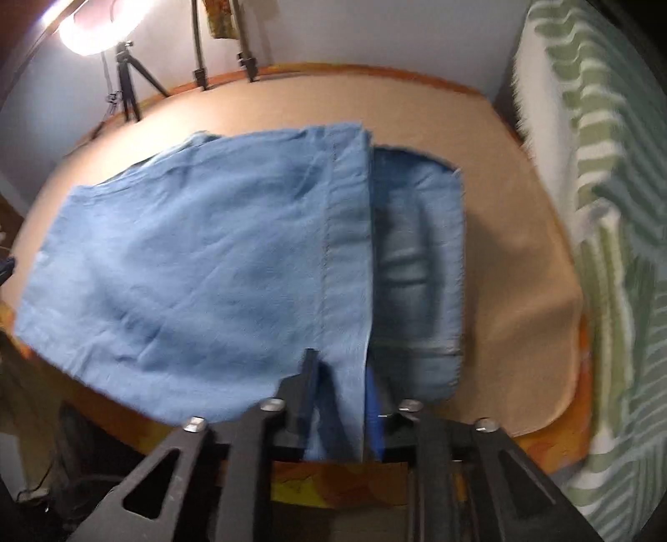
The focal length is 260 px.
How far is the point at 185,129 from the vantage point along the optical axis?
28.4 centimetres

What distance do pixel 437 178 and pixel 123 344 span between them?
0.275 m

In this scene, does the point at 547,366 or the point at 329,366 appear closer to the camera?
the point at 329,366

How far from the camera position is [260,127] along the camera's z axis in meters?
0.269

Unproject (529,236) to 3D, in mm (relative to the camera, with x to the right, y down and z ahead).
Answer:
(205, -53, 210)

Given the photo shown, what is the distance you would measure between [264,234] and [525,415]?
24.3cm

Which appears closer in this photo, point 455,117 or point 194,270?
point 194,270

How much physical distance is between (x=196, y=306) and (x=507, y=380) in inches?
9.08

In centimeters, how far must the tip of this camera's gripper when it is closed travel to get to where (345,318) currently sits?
2.1

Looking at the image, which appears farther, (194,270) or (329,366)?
(194,270)

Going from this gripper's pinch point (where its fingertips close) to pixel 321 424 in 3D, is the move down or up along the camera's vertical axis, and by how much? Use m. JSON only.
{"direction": "down", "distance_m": 0.027}

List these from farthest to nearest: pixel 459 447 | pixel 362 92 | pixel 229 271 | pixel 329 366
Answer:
1. pixel 362 92
2. pixel 229 271
3. pixel 329 366
4. pixel 459 447

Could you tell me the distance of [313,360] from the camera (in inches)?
4.40

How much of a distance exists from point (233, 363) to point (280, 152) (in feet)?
0.533

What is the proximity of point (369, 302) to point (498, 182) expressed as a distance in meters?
0.239

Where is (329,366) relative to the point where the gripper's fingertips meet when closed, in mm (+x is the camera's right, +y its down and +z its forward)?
(-4, 3, -6)

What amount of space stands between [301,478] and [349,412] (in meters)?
0.087

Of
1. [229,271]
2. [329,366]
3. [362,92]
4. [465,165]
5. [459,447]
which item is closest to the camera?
[459,447]

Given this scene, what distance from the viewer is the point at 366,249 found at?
146 mm

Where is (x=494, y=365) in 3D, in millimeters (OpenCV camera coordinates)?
(124, 60, 164)

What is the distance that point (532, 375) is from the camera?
15.8 centimetres

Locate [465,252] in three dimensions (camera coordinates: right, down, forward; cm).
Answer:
(11.3, -3.0, 20.0)

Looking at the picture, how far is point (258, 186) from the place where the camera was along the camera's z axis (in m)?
0.175

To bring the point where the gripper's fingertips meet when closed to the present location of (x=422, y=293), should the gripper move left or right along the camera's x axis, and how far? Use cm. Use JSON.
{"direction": "right", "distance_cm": 5.3}

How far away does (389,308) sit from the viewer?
0.149 metres

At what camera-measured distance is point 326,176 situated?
0.564ft

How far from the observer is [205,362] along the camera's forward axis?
13.7 cm
